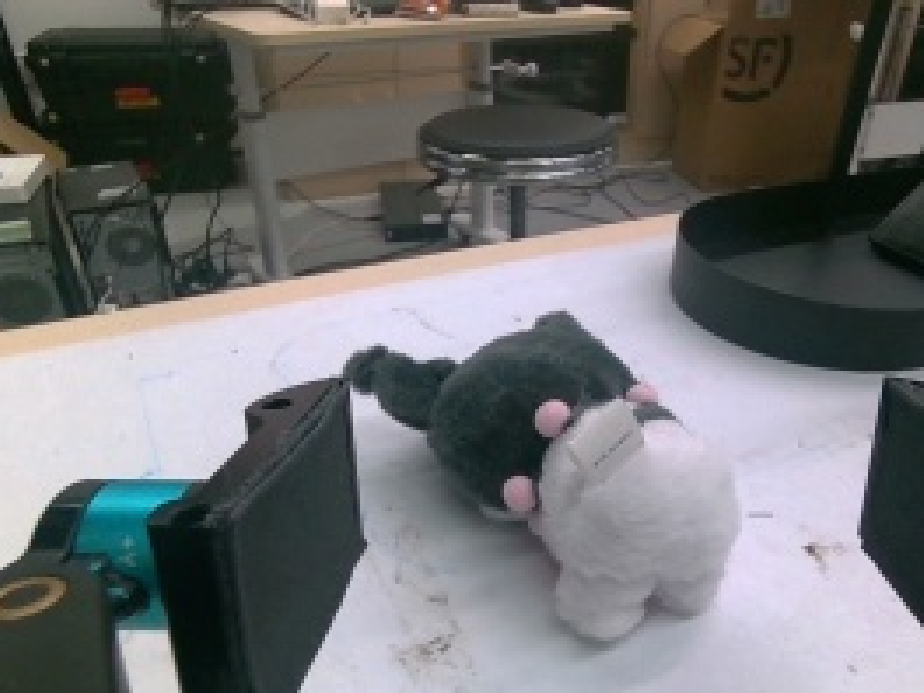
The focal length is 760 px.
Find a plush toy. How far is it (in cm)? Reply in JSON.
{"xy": [558, 446], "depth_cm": 19.8}
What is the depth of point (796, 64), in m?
2.535
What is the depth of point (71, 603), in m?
0.062
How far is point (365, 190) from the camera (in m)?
2.456
